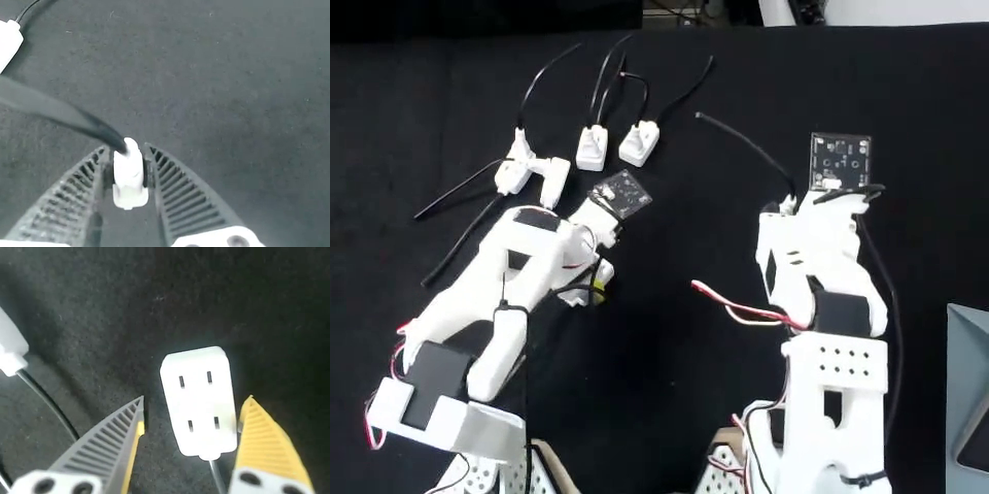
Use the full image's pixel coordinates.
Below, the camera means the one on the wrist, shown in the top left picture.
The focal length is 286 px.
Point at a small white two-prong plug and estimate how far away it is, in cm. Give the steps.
Pixel: (128, 178)
Opposite edges: (114, 174), (144, 172)
Apparent span = √((144 − 114)² + (174 − 172)²) = 30 px
True span ≈ 1.2 cm
Distance from the camera = focal length × true span ÷ apparent span = 286 × 1.2 ÷ 30 = 11.4 cm
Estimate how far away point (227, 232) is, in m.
0.079
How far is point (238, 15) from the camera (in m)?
0.290
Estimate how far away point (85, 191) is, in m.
0.098
